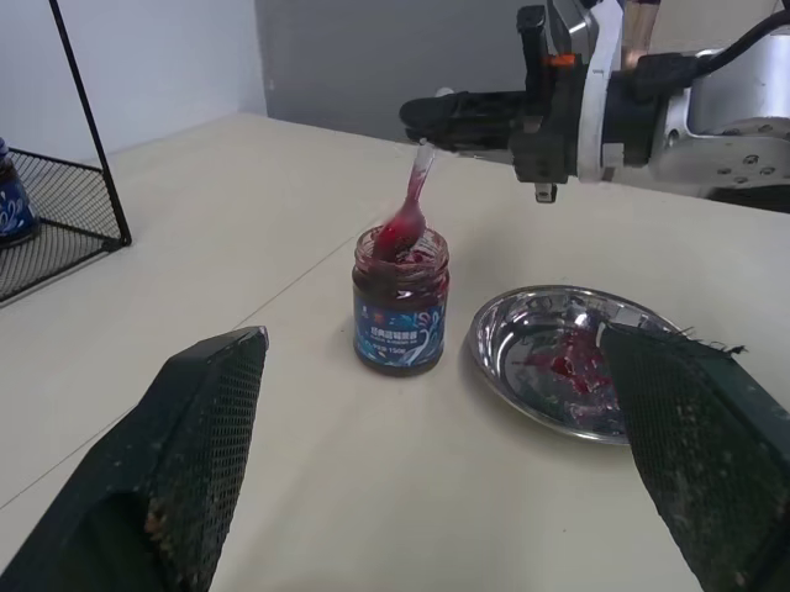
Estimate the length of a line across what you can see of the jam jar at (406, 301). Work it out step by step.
True size ≈ 5.3 cm
Endpoints: (354, 299), (446, 304)
Size in pixels = √((446 − 354)² + (304 − 299)²) = 92 px
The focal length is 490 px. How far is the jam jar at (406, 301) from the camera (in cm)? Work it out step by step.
Distance from the camera = focal length × true size / size in pixels = 490 × 5.3 / 92 = 28.2 cm
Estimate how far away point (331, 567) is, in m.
0.21
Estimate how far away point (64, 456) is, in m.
0.25
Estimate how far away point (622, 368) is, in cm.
9.3
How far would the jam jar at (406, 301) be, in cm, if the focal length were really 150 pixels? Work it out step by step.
Distance from the camera = focal length × true size / size in pixels = 150 × 5.3 / 92 = 8.6 cm
